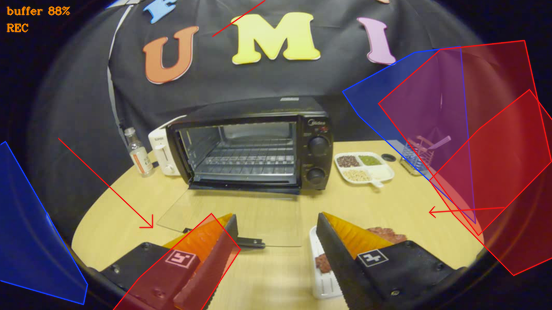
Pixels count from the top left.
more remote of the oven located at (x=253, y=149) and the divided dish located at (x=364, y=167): the oven
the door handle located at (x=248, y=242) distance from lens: 21.3 centimeters
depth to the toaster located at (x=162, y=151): 39.5 centimeters
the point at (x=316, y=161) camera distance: 30.5 centimeters
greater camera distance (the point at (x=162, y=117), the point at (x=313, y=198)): the point at (x=162, y=117)
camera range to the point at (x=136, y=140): 40.7 centimeters
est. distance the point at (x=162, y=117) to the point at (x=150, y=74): 26.5 centimeters
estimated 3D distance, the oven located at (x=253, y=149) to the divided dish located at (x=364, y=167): 32.1 centimeters
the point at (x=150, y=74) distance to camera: 51.3 centimeters
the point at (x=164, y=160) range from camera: 41.2 centimeters
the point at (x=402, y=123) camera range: 63.7 centimeters
